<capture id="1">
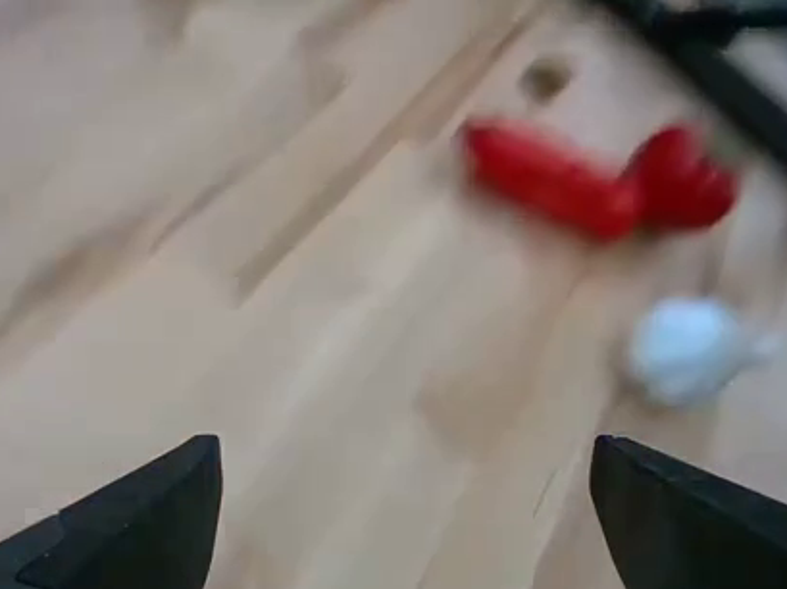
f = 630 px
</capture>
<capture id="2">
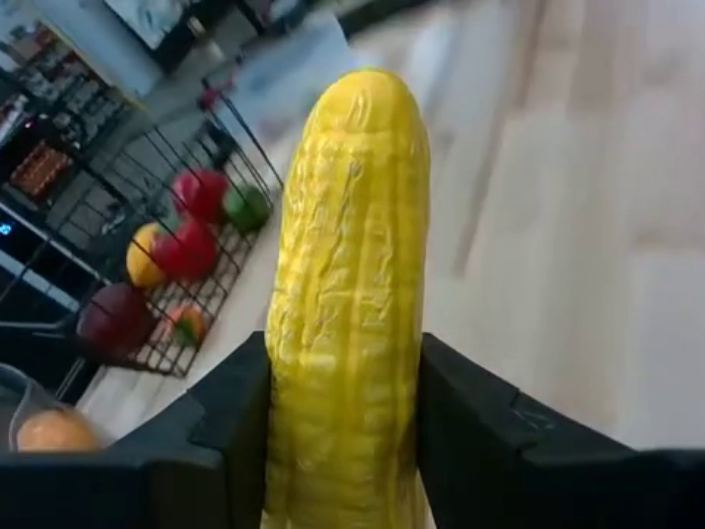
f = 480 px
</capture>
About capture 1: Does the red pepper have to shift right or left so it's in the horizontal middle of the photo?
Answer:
Left
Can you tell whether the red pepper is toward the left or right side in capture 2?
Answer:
Left
